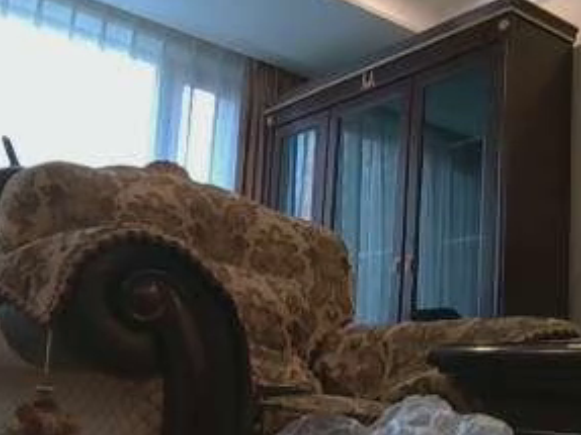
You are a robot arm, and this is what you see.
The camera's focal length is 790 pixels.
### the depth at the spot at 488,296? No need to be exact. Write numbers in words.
three hundred one centimetres

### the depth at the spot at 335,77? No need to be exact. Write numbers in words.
three hundred ninety-one centimetres

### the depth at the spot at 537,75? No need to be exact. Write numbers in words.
three hundred twenty-eight centimetres

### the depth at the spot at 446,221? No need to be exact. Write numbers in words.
three hundred twenty-nine centimetres

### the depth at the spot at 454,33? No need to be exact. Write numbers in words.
three hundred forty centimetres

